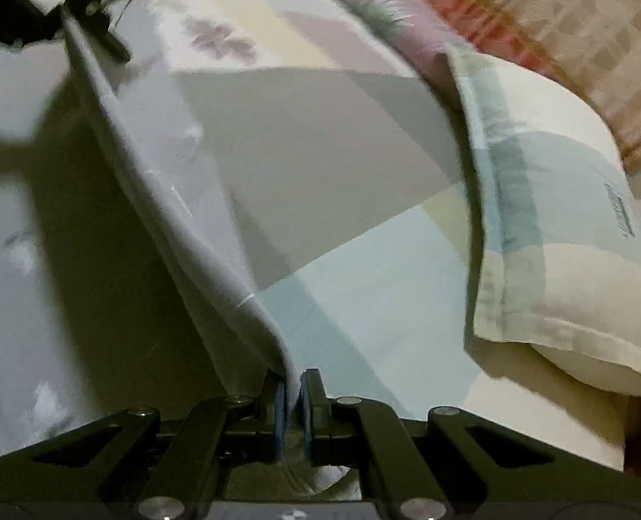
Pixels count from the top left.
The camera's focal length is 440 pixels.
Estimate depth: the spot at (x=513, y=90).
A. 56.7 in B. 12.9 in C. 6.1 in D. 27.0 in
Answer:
D.
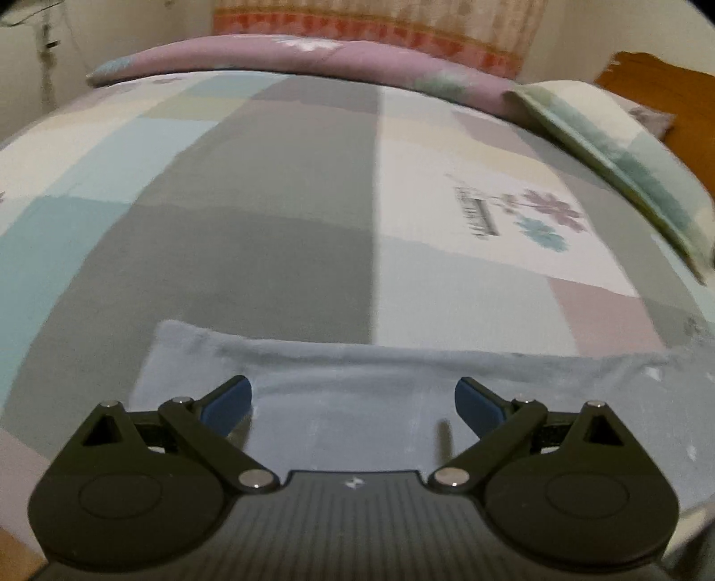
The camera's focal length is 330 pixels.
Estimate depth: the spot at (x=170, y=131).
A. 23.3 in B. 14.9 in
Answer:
B.
